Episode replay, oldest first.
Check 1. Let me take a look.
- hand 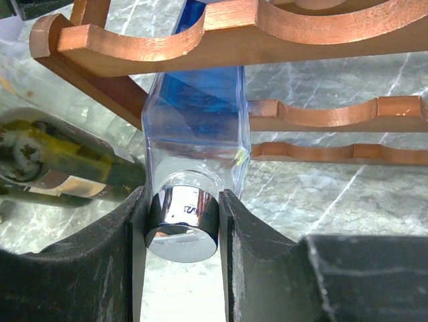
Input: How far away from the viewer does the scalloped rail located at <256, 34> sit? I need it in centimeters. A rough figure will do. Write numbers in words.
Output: Fourteen centimetres.
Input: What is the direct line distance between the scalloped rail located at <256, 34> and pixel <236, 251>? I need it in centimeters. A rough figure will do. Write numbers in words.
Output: Ten centimetres.
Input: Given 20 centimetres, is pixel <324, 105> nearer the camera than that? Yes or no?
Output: No.
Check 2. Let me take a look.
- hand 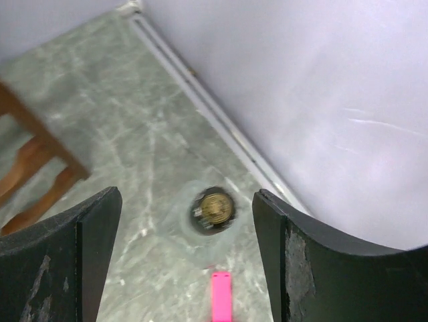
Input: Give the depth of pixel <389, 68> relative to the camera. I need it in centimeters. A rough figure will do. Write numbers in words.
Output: Twenty-six centimetres.
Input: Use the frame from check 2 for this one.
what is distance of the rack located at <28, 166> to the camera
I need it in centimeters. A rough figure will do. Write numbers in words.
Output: Thirty-one centimetres.
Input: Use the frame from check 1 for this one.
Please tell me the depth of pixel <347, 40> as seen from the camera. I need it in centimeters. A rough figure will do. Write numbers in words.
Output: Fourteen centimetres.
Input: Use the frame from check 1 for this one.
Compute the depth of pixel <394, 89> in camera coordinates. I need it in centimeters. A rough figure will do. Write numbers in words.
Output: Thirty-six centimetres.
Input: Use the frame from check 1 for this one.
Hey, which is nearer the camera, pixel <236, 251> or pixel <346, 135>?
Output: Pixel <236, 251>.
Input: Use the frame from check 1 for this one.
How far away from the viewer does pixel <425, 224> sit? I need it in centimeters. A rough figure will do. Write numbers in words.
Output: Thirty-two centimetres.
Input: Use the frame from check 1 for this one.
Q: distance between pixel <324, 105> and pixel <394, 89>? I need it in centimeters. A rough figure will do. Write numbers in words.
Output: Eight centimetres.
